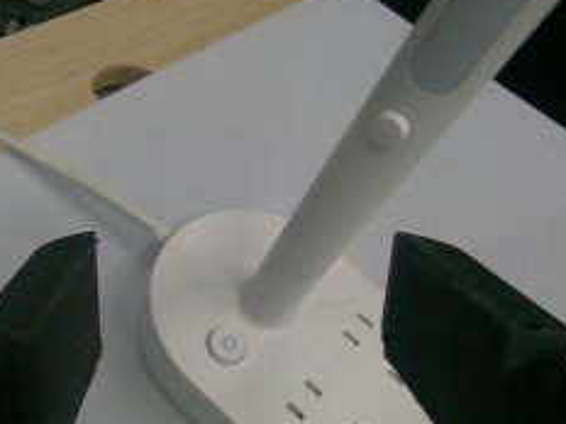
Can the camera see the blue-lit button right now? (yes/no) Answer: no
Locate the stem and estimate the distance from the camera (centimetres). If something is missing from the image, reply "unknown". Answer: [335, 210], 16.6 cm
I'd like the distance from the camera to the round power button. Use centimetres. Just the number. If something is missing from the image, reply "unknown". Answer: 20.5
